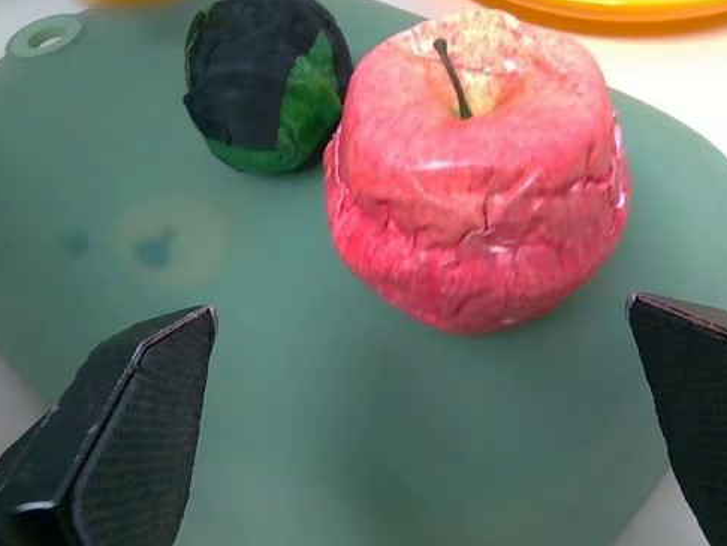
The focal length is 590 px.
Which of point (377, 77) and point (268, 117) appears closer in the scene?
point (377, 77)

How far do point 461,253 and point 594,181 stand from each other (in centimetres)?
3.3

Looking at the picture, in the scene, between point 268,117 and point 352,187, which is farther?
point 268,117

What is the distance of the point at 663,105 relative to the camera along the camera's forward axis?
21.5 centimetres

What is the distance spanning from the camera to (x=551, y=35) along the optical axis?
13.8 centimetres

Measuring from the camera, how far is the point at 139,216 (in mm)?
206

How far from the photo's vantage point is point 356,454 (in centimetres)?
14.6

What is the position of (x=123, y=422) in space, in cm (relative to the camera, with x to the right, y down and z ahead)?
(-2.6, 1.7, 6.5)

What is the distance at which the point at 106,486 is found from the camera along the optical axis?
0.061m

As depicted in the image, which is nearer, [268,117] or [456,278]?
[456,278]

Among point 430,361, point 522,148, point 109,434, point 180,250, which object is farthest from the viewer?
point 180,250

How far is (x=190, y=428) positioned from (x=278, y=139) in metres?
0.117

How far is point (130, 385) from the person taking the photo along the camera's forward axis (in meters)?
0.068

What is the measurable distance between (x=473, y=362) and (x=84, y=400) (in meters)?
0.110

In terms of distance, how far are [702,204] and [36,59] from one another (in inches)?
11.19

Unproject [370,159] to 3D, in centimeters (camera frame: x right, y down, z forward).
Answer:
(0.1, -2.4, 12.6)

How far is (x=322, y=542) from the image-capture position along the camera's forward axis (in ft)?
0.446

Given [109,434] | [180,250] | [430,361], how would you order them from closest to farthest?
[109,434] → [430,361] → [180,250]

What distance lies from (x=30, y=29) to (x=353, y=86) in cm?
23.7

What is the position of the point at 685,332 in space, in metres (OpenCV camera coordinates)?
(0.045, 0.008, 0.081)

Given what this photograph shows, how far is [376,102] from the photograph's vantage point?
13.1 cm

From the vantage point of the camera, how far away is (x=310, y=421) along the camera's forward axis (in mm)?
152

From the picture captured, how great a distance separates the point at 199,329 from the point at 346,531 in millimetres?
71
